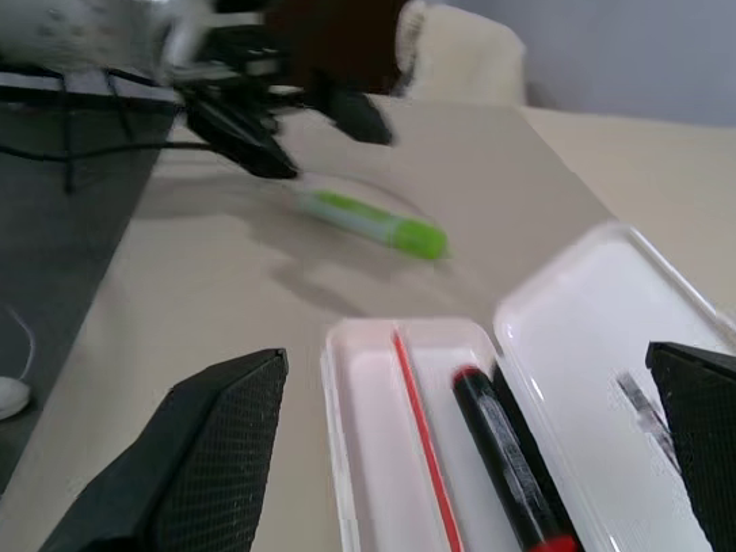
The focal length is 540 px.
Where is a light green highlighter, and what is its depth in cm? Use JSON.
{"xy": [420, 239], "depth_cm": 37.4}
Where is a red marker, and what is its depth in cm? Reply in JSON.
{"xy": [546, 544], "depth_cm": 20.7}
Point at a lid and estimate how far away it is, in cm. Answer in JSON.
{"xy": [618, 304], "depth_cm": 25.1}
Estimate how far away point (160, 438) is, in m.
0.065
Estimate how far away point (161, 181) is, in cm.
41.6
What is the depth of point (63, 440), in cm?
23.1
